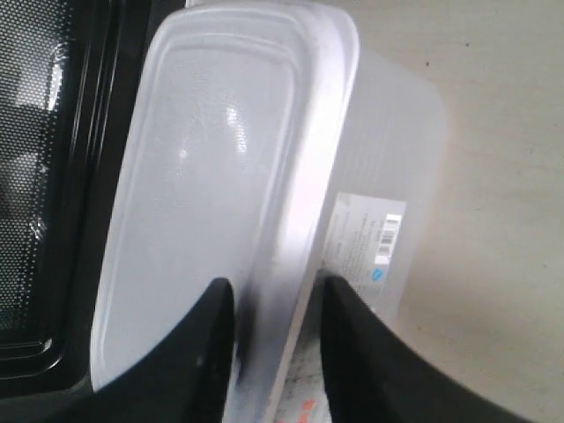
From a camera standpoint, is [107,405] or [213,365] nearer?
[107,405]

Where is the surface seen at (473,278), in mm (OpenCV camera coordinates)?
(58, 26, 132)

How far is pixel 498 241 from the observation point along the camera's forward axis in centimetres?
12.7

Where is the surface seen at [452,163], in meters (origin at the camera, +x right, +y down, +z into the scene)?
(0.056, -0.009, 0.141)

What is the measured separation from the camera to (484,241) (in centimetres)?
13.0

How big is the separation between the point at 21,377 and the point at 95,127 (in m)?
0.175

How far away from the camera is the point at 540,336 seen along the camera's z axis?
11.6cm

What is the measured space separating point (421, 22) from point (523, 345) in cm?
11.1

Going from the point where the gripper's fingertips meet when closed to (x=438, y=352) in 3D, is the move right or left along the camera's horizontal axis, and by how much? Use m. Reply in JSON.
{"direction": "right", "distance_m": 0.050}

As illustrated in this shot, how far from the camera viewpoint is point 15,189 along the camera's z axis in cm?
28.1

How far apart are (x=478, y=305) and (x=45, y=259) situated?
27.5 centimetres

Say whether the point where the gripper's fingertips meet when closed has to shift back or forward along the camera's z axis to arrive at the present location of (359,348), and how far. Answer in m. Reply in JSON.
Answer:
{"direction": "back", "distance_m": 0.039}

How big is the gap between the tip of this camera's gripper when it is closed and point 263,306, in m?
0.008

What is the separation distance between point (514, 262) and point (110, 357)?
0.172 metres

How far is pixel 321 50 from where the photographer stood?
0.355 feet

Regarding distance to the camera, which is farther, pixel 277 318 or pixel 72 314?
pixel 72 314

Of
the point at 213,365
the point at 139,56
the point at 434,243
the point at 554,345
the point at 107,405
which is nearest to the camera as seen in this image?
the point at 107,405

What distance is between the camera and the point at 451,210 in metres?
0.140

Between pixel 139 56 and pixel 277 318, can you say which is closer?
pixel 277 318

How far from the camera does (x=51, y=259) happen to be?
298mm

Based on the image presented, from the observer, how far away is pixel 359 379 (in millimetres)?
77

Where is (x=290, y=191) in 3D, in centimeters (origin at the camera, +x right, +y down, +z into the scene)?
(0.2, 0.0, 10.7)

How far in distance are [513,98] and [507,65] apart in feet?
0.035

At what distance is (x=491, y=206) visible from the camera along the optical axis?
5.12 inches

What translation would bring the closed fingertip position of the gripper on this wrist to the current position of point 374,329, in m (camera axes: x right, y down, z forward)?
(0.020, -0.004, -0.031)

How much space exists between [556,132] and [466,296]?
0.174 feet

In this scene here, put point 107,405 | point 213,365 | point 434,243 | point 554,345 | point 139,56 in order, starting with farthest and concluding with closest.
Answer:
1. point 139,56
2. point 434,243
3. point 554,345
4. point 213,365
5. point 107,405
